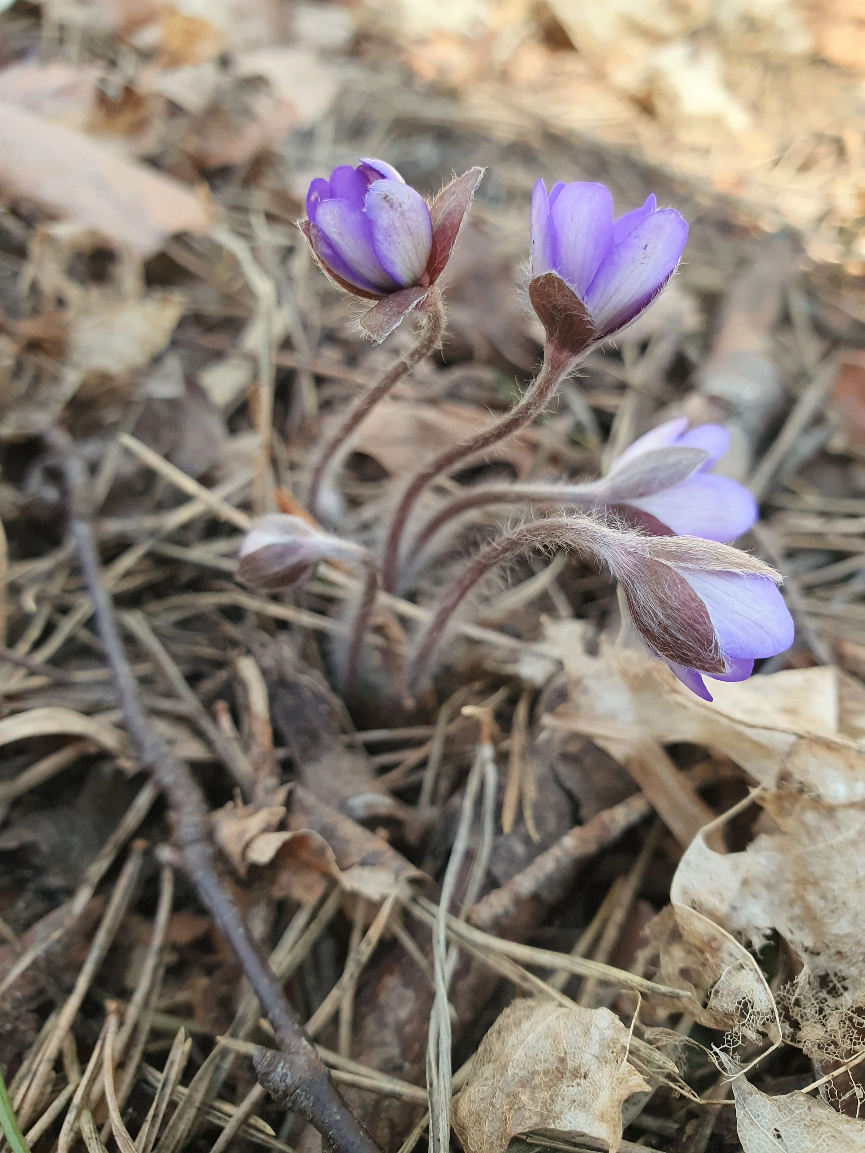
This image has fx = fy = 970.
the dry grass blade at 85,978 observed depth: 12.4 centimetres.
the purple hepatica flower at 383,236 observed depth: 11.6 centimetres.
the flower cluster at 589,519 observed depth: 12.6 centimetres.
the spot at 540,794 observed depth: 14.1 centimetres.
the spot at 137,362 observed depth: 17.8 centimetres.
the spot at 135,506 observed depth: 17.3 centimetres.
